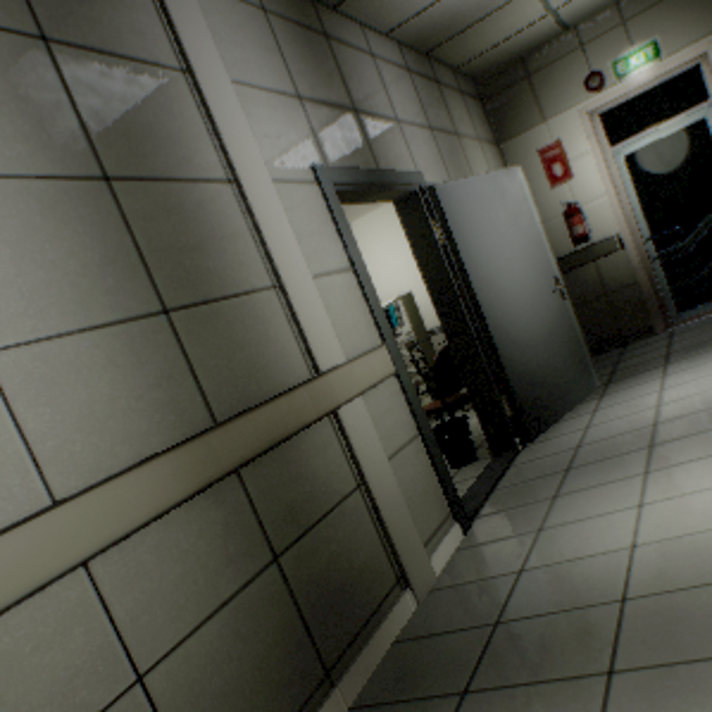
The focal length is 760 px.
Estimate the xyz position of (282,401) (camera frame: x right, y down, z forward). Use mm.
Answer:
(-304, 198, 3058)

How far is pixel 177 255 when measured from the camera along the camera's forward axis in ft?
9.51

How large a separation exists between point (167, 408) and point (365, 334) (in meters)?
1.76

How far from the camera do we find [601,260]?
349 inches

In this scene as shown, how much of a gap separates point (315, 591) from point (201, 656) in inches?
28.4

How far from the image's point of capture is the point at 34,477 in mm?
1952

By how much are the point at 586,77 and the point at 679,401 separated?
4469 millimetres

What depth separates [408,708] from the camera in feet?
8.41

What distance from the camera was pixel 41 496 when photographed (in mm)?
1947

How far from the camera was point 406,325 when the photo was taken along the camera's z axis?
9.83 m

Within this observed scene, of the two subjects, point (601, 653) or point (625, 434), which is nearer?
point (601, 653)

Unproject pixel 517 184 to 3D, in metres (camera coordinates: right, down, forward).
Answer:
(1.33, -1.37, 6.76)

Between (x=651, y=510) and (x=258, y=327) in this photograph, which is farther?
(x=651, y=510)

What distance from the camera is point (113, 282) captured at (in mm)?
2527

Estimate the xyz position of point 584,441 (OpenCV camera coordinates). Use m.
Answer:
(1.56, 0.62, 5.33)

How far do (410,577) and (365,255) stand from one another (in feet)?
22.1

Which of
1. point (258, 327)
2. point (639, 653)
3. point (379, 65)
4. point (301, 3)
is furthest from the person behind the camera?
point (379, 65)

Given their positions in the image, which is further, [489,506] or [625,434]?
[625,434]

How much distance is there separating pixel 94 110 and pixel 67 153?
0.94 ft

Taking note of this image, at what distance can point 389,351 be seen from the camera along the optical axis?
4.25 m

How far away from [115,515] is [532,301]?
488 centimetres

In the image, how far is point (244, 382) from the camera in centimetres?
297

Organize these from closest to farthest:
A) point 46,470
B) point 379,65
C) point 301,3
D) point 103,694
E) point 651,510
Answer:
point 103,694 < point 46,470 < point 651,510 < point 301,3 < point 379,65
